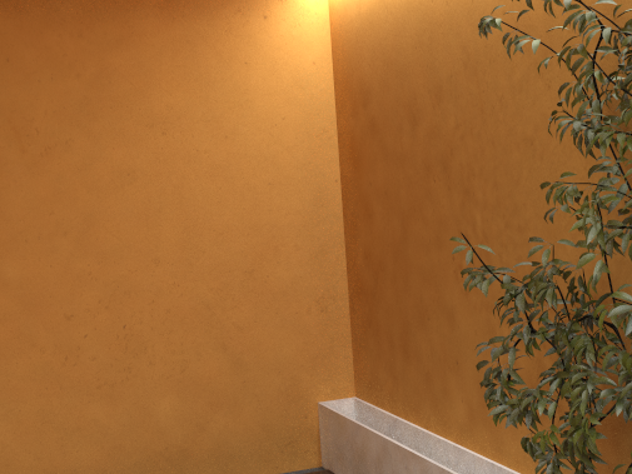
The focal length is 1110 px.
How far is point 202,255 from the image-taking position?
258 inches

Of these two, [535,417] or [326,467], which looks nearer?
[535,417]

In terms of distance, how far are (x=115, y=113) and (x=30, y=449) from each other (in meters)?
1.96

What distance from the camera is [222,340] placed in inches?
260

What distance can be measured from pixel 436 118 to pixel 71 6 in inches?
87.6

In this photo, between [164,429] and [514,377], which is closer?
[514,377]

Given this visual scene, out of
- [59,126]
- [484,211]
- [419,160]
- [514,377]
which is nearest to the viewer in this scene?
[514,377]

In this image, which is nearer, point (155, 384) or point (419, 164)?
point (419, 164)

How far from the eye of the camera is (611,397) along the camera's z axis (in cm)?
381

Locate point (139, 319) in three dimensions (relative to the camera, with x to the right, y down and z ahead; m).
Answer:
(-1.02, 0.48, 6.45)

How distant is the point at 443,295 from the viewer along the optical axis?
5.58 meters

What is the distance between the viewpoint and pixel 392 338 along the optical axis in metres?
6.27

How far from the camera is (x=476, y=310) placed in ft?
17.3

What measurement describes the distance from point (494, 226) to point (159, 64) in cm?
242

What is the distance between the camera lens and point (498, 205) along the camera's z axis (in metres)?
4.97

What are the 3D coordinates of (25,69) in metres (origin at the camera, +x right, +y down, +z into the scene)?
(-1.61, -0.93, 6.19)

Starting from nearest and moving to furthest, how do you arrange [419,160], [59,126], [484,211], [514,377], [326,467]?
[514,377], [484,211], [419,160], [59,126], [326,467]

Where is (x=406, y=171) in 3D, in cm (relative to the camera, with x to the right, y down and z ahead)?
(48, -35, 589)

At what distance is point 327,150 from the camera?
267 inches

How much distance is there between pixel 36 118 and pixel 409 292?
2286 millimetres

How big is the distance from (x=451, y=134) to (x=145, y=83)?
199 centimetres

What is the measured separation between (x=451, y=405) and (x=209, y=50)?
2.52m

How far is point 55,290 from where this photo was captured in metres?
6.28
